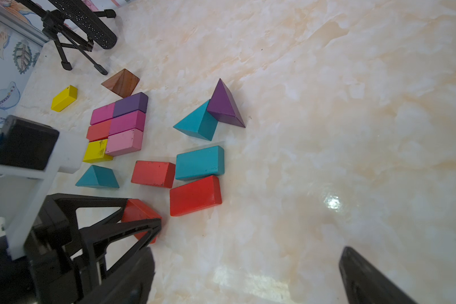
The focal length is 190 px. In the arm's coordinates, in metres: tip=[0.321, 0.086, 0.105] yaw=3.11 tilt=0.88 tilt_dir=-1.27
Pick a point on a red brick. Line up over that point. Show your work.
Red brick: pixel (196, 196)
Going straight down, the gripper lands at: (285, 246)
Offset right in the image ≈ -0.093 m
Offset up in the image ≈ 0.046 m
Image right, in the arm's axes = (cos(yaw), sin(yaw)) = (cos(3.11), sin(3.11)) = (-1.000, 0.032)
Image up, in the arm's axes = (-sin(yaw), cos(yaw)) = (-0.032, -1.000)
Move = offset right · image right + offset up · image up = -0.093 · (-1.000, 0.032) + 0.046 · (-0.032, -1.000) = (0.092, -0.049) m
New position = tip + move = (0.321, 0.086) + (0.092, -0.049) = (0.413, 0.037) m
Distance to move = √(0.092² + (-0.049)²) = 0.104 m
Lined up to begin with (within 0.02 m)? 0.104 ≥ 0.02, so no
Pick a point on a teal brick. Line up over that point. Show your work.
Teal brick: pixel (202, 163)
Going straight down, the gripper lands at: (285, 246)
Offset right in the image ≈ -0.088 m
Offset up in the image ≈ 0.081 m
Image right, in the arm's axes = (cos(yaw), sin(yaw)) = (cos(3.11), sin(3.11)) = (-1.000, 0.032)
Image up, in the arm's axes = (-sin(yaw), cos(yaw)) = (-0.032, -1.000)
Move = offset right · image right + offset up · image up = -0.088 · (-1.000, 0.032) + 0.081 · (-0.032, -1.000) = (0.085, -0.084) m
New position = tip + move = (0.321, 0.086) + (0.085, -0.084) = (0.406, 0.002) m
Distance to move = √(0.085² + (-0.084)²) = 0.120 m
Lined up to begin with (within 0.02 m)? 0.120 ≥ 0.02, so no
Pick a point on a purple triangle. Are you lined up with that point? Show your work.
Purple triangle: pixel (223, 109)
Going straight down, the gripper lands at: (285, 246)
Offset right in the image ≈ -0.055 m
Offset up in the image ≈ 0.131 m
Image right, in the arm's axes = (cos(yaw), sin(yaw)) = (cos(3.11), sin(3.11)) = (-1.000, 0.032)
Image up, in the arm's axes = (-sin(yaw), cos(yaw)) = (-0.032, -1.000)
Move = offset right · image right + offset up · image up = -0.055 · (-1.000, 0.032) + 0.131 · (-0.032, -1.000) = (0.051, -0.133) m
New position = tip + move = (0.321, 0.086) + (0.051, -0.133) = (0.372, -0.047) m
Distance to move = √(0.051² + (-0.133)²) = 0.142 m
Lined up (within 0.02 m)? 0.142 ≥ 0.02, so no
